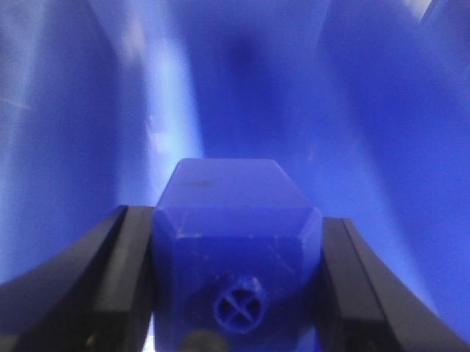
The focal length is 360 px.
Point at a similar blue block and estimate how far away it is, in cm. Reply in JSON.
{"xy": [237, 230], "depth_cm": 8.1}
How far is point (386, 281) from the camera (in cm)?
7.9
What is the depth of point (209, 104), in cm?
42.8
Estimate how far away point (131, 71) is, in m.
0.45
